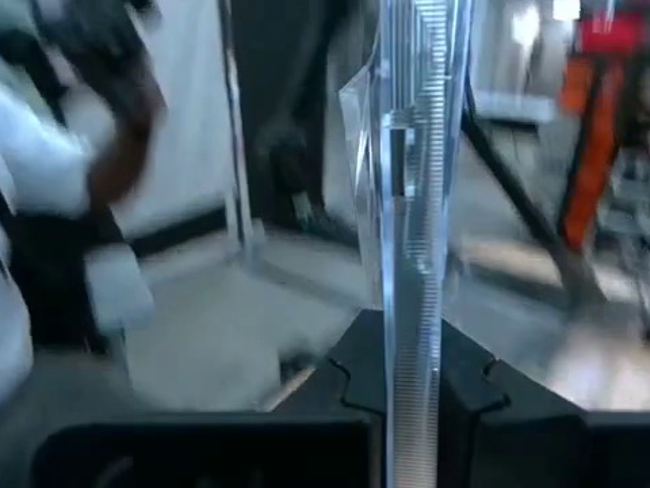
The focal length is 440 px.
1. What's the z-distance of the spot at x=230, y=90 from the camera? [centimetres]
254.2 centimetres
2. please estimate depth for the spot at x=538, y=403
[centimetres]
5.8 centimetres
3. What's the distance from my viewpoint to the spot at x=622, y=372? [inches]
16.2 inches
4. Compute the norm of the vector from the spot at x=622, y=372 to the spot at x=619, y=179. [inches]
67.7 inches
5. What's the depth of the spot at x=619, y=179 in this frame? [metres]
1.783 metres
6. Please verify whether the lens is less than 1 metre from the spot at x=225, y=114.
nope
